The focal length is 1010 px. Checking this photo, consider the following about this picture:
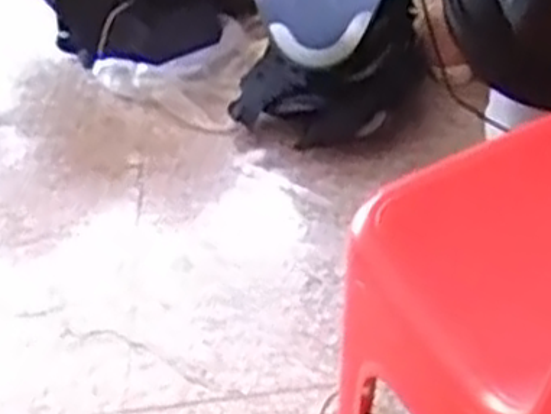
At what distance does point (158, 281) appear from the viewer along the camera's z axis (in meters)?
1.28

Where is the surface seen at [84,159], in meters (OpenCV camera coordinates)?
(-0.289, -0.071, 1.539)

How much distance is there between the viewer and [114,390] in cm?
114.9

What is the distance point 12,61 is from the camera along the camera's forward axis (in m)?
2.13

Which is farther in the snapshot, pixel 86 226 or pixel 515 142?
pixel 86 226

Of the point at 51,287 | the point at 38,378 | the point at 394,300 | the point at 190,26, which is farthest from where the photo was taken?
the point at 190,26

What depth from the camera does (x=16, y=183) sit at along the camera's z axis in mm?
1501

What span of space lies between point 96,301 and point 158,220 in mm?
162

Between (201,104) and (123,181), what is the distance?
22.2 cm

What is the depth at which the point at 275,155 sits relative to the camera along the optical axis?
4.784 feet

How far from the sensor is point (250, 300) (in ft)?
4.06

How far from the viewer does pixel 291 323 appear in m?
1.21

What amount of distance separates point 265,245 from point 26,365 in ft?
1.09

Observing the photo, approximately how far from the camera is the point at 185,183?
57.04 inches

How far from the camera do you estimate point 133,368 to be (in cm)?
116.8

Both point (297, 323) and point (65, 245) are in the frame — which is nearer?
point (297, 323)

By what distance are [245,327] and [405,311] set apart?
1.512ft

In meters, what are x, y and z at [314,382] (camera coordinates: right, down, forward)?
(0.044, 0.195, 1.120)

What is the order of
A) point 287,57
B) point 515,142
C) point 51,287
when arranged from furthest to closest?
point 287,57 → point 51,287 → point 515,142

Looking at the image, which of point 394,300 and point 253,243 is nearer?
point 394,300

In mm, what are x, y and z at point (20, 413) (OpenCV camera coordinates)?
(-281, 228, 1131)

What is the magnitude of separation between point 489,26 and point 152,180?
1.974 ft

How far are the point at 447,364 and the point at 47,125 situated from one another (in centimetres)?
105.0
